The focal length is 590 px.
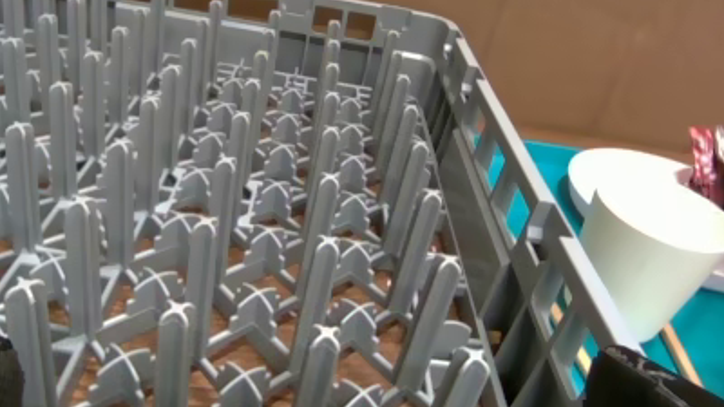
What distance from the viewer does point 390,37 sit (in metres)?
0.55

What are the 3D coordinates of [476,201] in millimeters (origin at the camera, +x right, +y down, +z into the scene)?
(72, -2, 386)

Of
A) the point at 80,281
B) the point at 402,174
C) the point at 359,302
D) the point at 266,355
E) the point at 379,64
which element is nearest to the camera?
the point at 80,281

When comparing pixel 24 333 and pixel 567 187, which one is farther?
pixel 567 187

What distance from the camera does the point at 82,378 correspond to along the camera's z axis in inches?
10.48

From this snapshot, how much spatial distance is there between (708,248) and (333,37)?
360 mm

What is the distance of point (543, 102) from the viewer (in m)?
0.64

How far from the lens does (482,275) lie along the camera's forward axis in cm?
35.4

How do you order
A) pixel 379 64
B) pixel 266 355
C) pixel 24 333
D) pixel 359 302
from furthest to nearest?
pixel 379 64, pixel 359 302, pixel 266 355, pixel 24 333

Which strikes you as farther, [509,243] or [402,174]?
[402,174]

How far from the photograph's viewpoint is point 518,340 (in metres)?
0.31

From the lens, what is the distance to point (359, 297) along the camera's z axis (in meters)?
0.36

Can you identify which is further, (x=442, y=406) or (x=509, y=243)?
(x=509, y=243)

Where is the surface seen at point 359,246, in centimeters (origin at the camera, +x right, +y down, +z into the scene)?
(-0.3, 2.6, 36.6)

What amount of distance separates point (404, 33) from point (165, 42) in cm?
23.2

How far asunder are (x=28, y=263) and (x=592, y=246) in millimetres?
312

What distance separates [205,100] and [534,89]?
346mm

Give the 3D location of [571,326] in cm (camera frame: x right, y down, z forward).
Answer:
(8.8, 5.2, 26.2)

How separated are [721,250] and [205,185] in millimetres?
301

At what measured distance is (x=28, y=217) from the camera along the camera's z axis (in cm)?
30.0

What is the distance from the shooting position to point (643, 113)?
65.4 centimetres

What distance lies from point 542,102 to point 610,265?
33.7 cm

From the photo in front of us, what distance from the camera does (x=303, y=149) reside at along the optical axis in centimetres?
46.6
